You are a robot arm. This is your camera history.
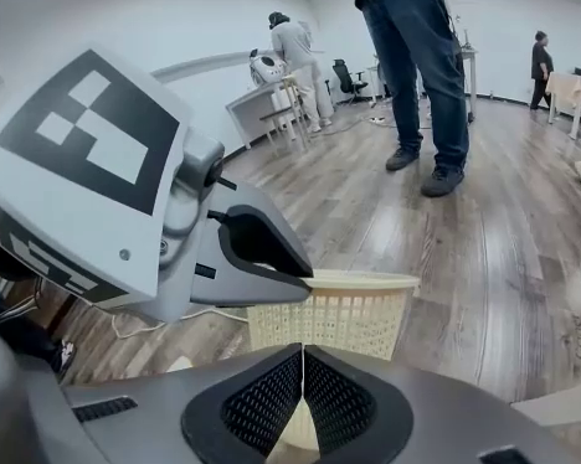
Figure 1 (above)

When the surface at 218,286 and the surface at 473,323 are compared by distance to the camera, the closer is the surface at 218,286.
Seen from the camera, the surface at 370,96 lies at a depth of 374 cm.
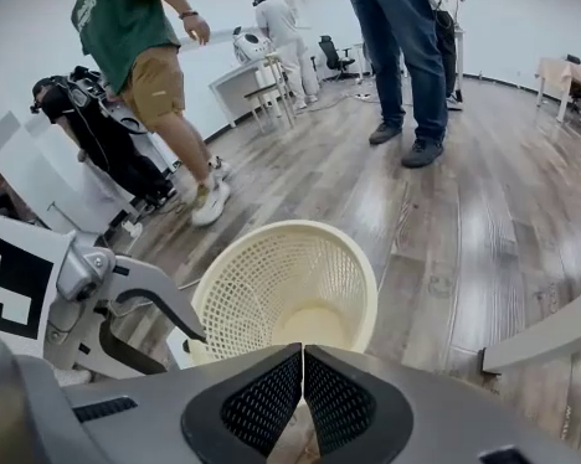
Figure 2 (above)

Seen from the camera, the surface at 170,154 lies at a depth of 212 cm.
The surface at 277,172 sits 107 cm from the camera.
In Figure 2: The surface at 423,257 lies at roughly 44 cm from the camera.
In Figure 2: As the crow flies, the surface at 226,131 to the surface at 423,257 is 298 cm.
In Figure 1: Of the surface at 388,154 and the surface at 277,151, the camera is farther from the surface at 277,151.
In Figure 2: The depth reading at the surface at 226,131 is 261 cm.
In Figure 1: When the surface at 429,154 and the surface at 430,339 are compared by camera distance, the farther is the surface at 429,154.
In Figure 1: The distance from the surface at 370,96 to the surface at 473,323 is 509 cm.
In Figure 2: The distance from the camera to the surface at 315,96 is 231 cm.
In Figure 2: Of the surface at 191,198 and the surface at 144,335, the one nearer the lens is the surface at 144,335.
